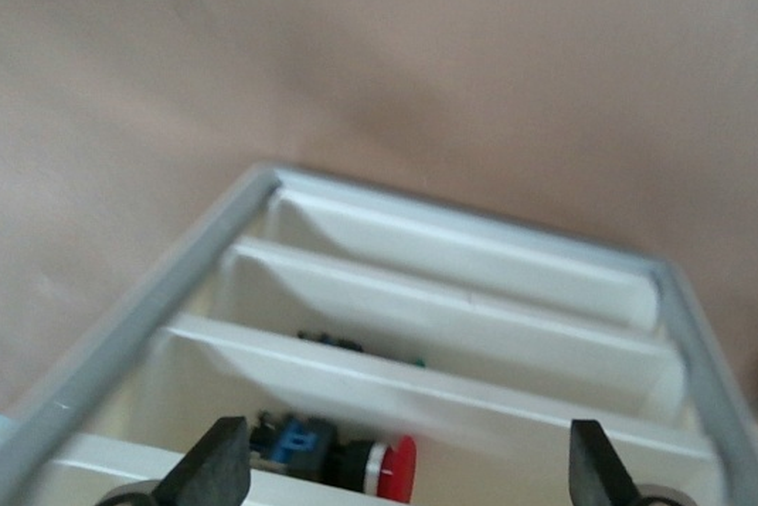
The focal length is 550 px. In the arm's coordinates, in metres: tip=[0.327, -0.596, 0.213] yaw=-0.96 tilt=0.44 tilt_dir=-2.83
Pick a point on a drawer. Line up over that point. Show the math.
Drawer: pixel (454, 216)
Spot straight below the gripper: (473, 173)
Error right in the picture ≈ -0.011 m
Error up in the picture ≈ -0.024 m
Picture right, in the arm's axes = (cos(yaw), sin(yaw)) = (cos(-0.96), sin(-0.96)) = (0.574, -0.819)
Picture up, in the arm's axes = (-sin(yaw), cos(yaw)) = (0.819, 0.574)
Move = error right × picture right + error up × picture up = -0.011 × (0.574, -0.819) + (-0.024) × (0.819, 0.574) = (-0.026, -0.005) m
New position = tip + move = (0.327, -0.596) + (-0.026, -0.005) = (0.301, -0.601) m
Distance to move = √((-0.026)² + (-0.005)²) = 0.026 m
Lined up already (within 0.02 m)? 0.026 ≥ 0.02, so no
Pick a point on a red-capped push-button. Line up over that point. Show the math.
Red-capped push-button: pixel (357, 459)
Spot straight below the gripper: (473, 173)
Error right in the picture ≈ -0.037 m
Error up in the picture ≈ -0.072 m
Picture right, in the arm's axes = (cos(yaw), sin(yaw)) = (cos(-0.96), sin(-0.96)) = (0.574, -0.819)
Picture up, in the arm's axes = (-sin(yaw), cos(yaw)) = (0.819, 0.574)
Move = error right × picture right + error up × picture up = -0.037 × (0.574, -0.819) + (-0.072) × (0.819, 0.574) = (-0.080, -0.011) m
New position = tip + move = (0.327, -0.596) + (-0.080, -0.011) = (0.247, -0.607) m
Distance to move = √((-0.080)² + (-0.011)²) = 0.081 m
Lined up already (within 0.02 m)? 0.081 ≥ 0.02, so no
